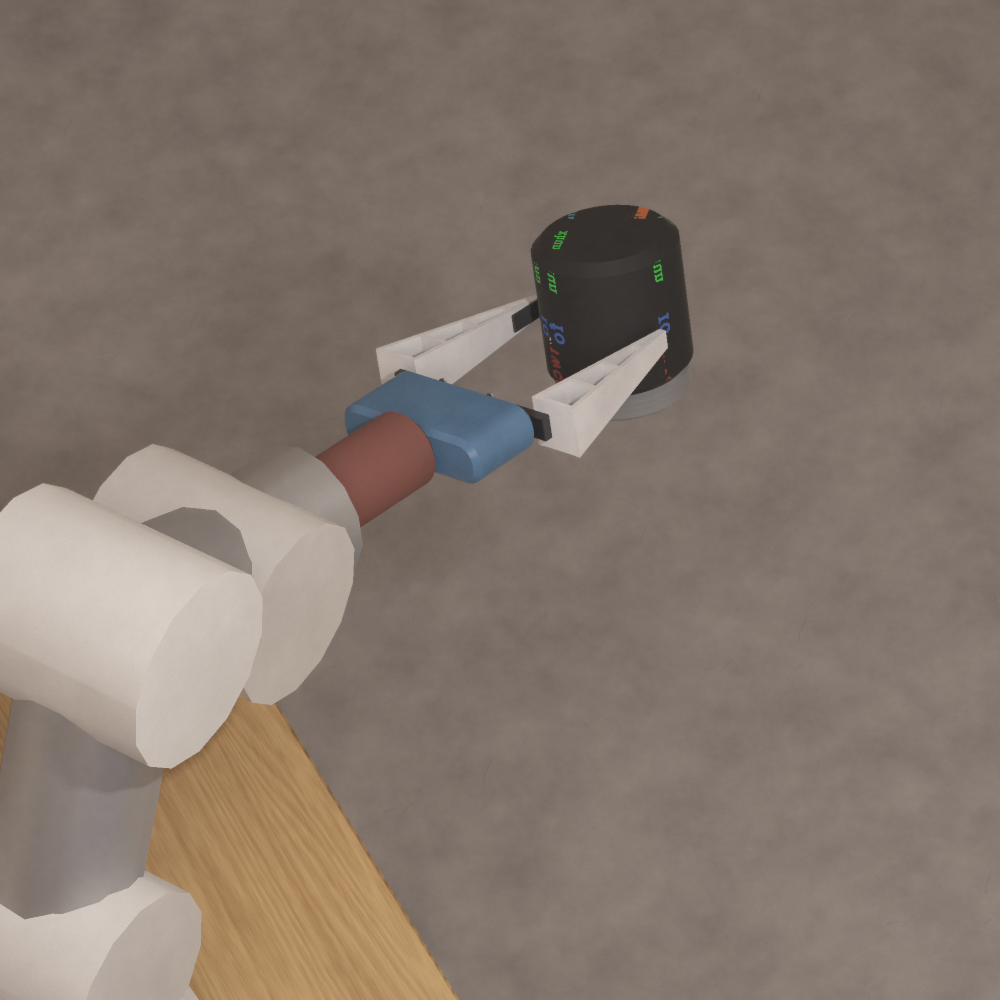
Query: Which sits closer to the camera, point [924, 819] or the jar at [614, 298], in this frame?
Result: jar at [614, 298]
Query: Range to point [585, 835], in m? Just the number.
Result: 3.10
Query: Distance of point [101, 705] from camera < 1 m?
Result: nope
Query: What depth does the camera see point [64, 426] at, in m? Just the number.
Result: 3.42
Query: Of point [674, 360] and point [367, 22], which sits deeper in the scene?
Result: point [367, 22]
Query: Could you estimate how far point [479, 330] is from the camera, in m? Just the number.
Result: 2.15
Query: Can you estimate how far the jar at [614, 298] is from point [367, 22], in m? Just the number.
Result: 1.67
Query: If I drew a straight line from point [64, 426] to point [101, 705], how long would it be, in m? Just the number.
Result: 1.67
